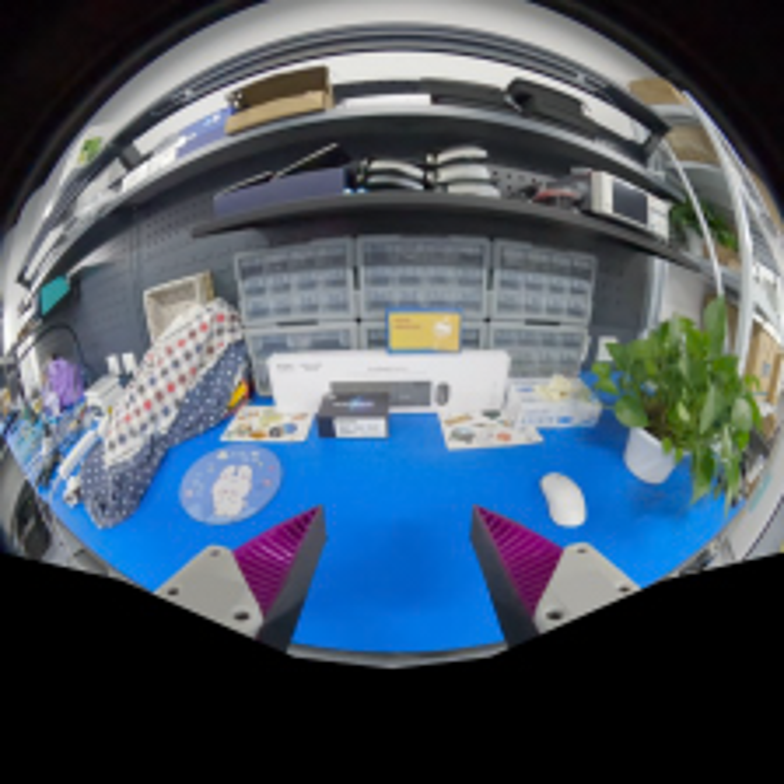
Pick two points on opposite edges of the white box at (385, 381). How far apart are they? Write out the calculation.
Real size: about 52.8 cm
Edge pixels: (271, 381), (505, 381)
Size in pixels = 505 - 271 = 234 px
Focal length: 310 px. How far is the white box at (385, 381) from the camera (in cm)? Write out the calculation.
Distance = focal length * real size / size in pixels = 310 * 52.8 / 234 = 69.9 cm
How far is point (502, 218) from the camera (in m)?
0.669
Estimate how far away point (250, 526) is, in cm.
40.5
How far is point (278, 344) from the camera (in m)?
0.688
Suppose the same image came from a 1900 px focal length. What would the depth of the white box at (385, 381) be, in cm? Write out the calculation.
Distance = focal length * real size / size in pixels = 1900 * 52.8 / 234 = 428.7 cm
